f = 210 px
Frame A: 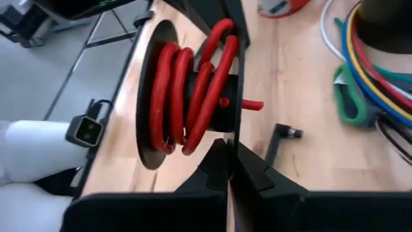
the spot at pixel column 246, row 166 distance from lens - 7.3 centimetres
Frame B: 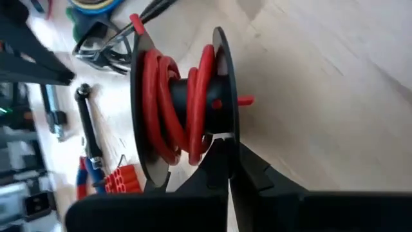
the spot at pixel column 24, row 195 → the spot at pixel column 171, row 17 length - 49.7 centimetres
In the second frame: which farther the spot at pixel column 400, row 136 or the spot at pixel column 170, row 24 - the spot at pixel column 170, row 24
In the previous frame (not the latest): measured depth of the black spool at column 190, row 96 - 9.9 centimetres
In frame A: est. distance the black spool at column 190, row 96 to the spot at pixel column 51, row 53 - 346.2 centimetres
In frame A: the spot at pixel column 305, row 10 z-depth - 33.6 centimetres
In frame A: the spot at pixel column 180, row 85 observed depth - 9.7 centimetres
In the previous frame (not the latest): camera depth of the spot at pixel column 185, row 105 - 10.0 centimetres
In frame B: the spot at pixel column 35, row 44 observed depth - 11.7 centimetres
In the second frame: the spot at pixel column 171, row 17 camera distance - 16.4 centimetres
